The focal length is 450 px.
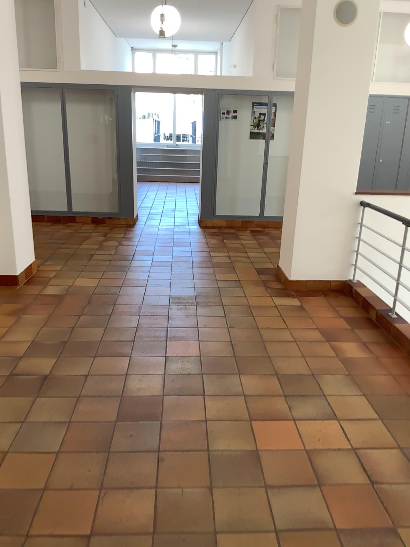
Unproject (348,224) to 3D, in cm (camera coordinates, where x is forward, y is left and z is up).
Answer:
(461, -146, 44)

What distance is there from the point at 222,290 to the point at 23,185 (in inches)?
87.8

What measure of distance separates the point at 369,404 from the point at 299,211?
2221 mm

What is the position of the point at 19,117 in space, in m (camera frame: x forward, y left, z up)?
(4.42, 1.80, 1.46)

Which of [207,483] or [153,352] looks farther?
[153,352]

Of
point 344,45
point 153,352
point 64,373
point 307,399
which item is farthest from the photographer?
point 344,45

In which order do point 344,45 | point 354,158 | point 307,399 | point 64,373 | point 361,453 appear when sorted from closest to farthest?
point 361,453 → point 307,399 → point 64,373 → point 344,45 → point 354,158

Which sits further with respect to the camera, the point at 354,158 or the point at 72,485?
the point at 354,158

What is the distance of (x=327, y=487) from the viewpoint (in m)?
2.12

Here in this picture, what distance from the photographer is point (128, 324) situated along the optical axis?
3787 millimetres

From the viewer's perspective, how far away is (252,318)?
158 inches

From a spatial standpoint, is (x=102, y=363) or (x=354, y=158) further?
(x=354, y=158)

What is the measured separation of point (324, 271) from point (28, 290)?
2.99 metres

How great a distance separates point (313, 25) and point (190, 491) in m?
3.85

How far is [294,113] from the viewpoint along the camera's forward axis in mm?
4305

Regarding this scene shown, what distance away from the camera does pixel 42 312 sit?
13.0 feet

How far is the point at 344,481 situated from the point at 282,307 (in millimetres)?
2196

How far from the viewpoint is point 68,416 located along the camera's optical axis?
8.41 ft

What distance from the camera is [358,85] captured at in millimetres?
4176

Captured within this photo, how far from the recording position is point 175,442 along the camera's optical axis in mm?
2393

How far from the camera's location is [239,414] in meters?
2.64

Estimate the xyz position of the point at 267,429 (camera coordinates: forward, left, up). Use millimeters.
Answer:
(2516, -348, -897)

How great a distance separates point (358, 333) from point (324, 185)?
1509 mm
